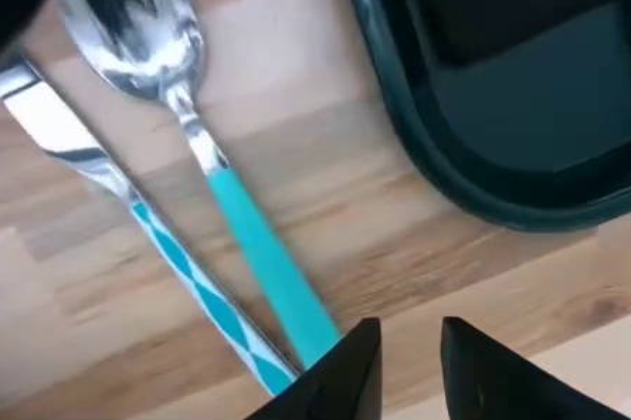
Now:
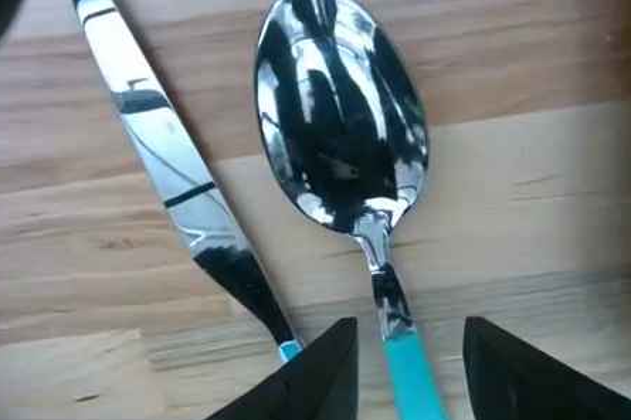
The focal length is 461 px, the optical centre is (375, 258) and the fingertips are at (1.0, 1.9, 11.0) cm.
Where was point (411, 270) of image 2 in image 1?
[216, 125]
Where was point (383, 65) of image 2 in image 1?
out of view
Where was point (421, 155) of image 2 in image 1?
[195, 26]
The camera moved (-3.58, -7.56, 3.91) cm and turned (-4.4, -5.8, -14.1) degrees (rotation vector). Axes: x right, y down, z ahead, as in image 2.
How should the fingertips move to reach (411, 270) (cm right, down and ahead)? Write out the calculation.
Match in image 1: (216, 125)
Lens distortion: small
Corrected for the turn = (216, 125) rotated by (4.4, 5.8, 14.1) degrees = (304, 60)
Shift in y = 60 - 270 = -210 px
Pixels from centre = 60 - 258 = -198 px
Depth = (focal length * move down - pixels from centre * move ahead) / shift = (461 * (-7.56) - (-198) * 3.91) / (-210) = (-3485.16 - (-774.18)) / (-210) = -2710.98 / (-210) = 12.9 cm
Right of the camera = (x - centre x) * depth / focal length = (411 - 375) * 12.9 / 461 = 1.0 cm
Down from the camera = (y - centre y) * depth / focal length = (270 - 258) * 12.9 / 461 = 0.3 cm
Offset = (right, down, depth) - fingertips = (1.0, 0.3, 12.9) - (1.0, 1.9, 11.0) = (0.0, -1.6, 1.9) cm
Between the fingers? no
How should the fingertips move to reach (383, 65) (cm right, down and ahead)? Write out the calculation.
Match in image 1: out of view, so can't triangulate
Estimated depth ≈ 10.7 cm
Right of the camera = (x - centre x) * depth / focal length = (383 - 375) * 10.7 / 461 = 0.2 cm
Down from the camera = (y - centre y) * depth / focal length = (65 - 258) * 10.7 / 461 = -4.5 cm
Offset = (right, down, depth) - fingertips = (0.2, -4.5, 10.7) - (1.0, 1.9, 11.0) = (-0.8, -6.4, -0.3) cm
Between the fingers? no
